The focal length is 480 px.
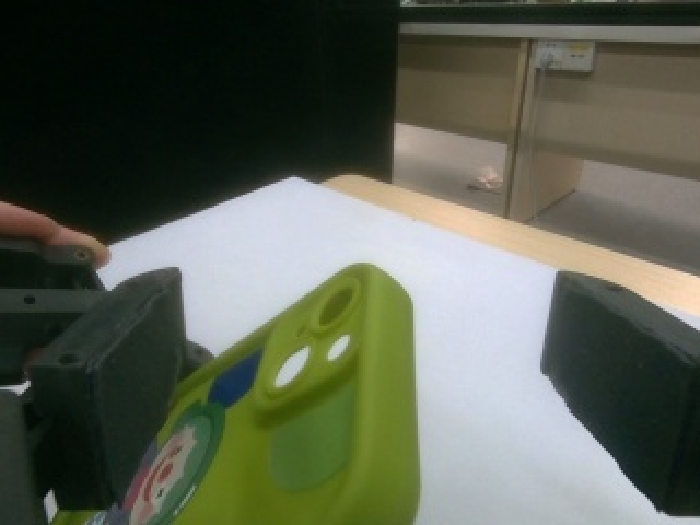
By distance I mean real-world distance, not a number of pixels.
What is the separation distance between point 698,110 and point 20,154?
1602 millimetres

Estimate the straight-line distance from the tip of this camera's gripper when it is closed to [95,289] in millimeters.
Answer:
106

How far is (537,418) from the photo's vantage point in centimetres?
27.0

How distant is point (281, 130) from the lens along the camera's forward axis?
1.436 m

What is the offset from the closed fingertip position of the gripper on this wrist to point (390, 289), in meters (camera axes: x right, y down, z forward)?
(0.008, -0.002, 0.005)

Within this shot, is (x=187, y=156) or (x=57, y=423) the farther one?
(x=187, y=156)

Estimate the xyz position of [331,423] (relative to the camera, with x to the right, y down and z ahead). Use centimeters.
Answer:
(-0.4, 3.0, 9.0)

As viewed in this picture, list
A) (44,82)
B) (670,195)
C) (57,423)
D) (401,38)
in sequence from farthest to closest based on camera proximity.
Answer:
1. (670,195)
2. (401,38)
3. (44,82)
4. (57,423)

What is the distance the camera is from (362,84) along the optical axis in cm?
141.1

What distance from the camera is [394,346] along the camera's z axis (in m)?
0.101

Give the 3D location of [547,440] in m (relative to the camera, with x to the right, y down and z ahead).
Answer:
(0.105, 0.095, 0.258)

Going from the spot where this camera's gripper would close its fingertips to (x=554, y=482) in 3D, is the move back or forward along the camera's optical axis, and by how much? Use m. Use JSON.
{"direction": "forward", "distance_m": 0.124}

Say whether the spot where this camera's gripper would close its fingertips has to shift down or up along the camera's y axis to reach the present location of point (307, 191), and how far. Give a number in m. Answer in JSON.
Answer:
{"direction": "up", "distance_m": 0.094}

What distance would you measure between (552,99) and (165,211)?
1.241 m

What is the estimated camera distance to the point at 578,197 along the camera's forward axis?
208.8 cm

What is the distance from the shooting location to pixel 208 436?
0.126 meters

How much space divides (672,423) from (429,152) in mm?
2697

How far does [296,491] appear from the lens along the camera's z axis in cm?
8.4

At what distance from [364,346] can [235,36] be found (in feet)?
4.281

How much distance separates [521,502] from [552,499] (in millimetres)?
14

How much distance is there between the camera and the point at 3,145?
29.15 inches

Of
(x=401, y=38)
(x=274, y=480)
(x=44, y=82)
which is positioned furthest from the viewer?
(x=401, y=38)

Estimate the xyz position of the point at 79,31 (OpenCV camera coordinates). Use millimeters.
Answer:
(-508, -435, 860)

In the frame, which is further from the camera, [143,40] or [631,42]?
[631,42]

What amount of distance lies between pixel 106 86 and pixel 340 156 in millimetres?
801

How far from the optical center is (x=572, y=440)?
0.257 meters

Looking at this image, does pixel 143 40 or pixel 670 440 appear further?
pixel 143 40
